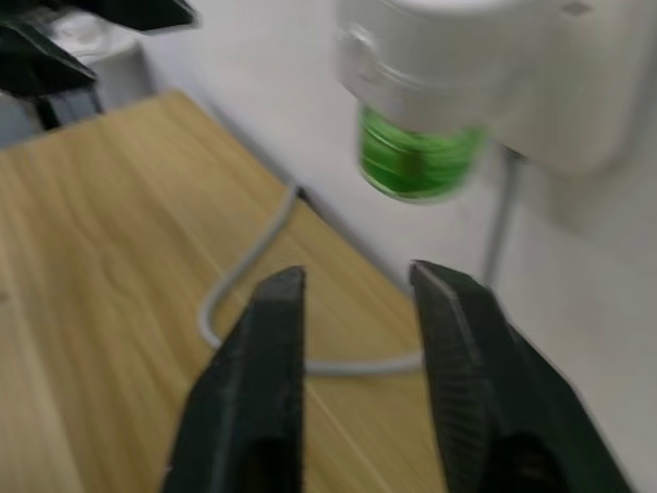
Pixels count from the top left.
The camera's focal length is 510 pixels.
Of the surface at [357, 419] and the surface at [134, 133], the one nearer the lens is the surface at [357, 419].
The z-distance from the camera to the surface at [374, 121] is 17 centimetres.
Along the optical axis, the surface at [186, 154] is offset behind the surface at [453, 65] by 39 centimetres.
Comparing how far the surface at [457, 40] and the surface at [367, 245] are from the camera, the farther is the surface at [367, 245].
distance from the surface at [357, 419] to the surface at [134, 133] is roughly 42 centimetres
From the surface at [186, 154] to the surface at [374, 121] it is 40 centimetres.
